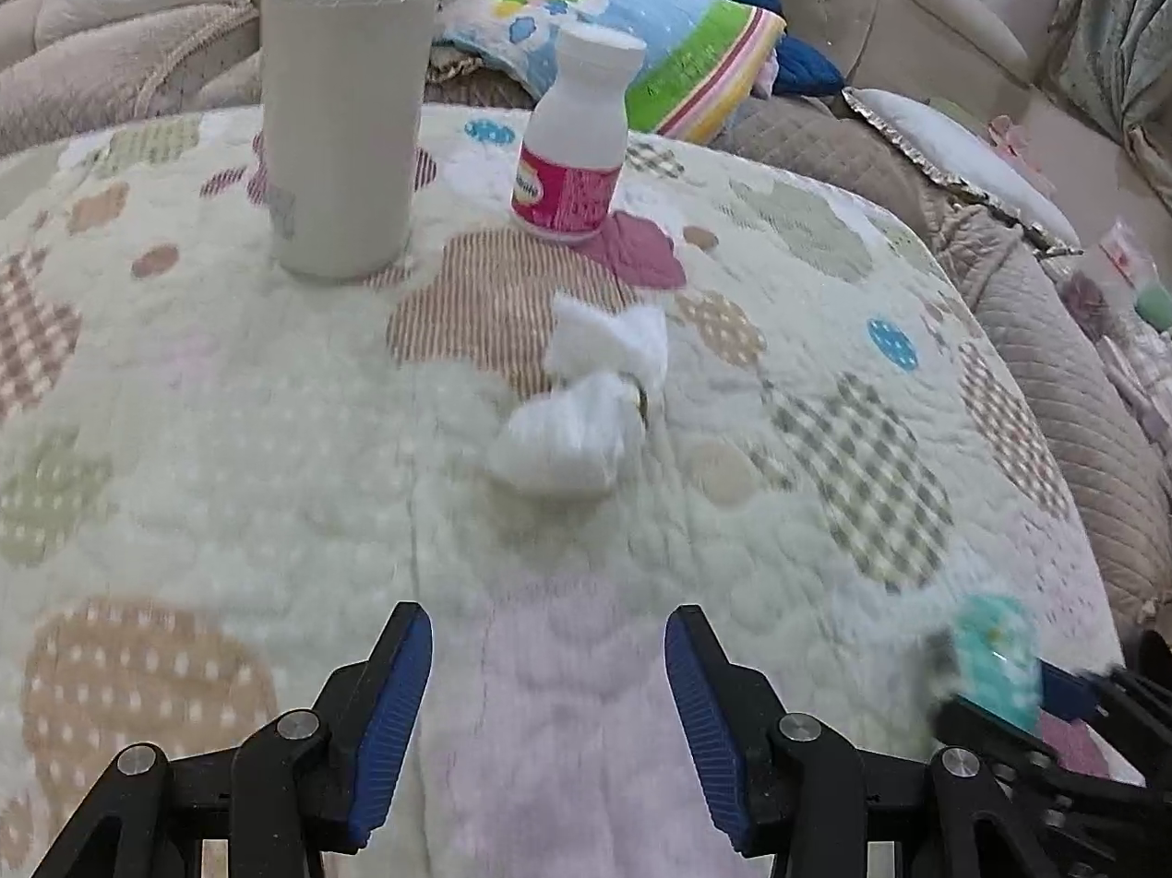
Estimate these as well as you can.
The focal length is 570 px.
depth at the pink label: 24.4 cm
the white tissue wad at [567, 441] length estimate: 4.7 cm
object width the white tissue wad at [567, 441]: 3.2 cm
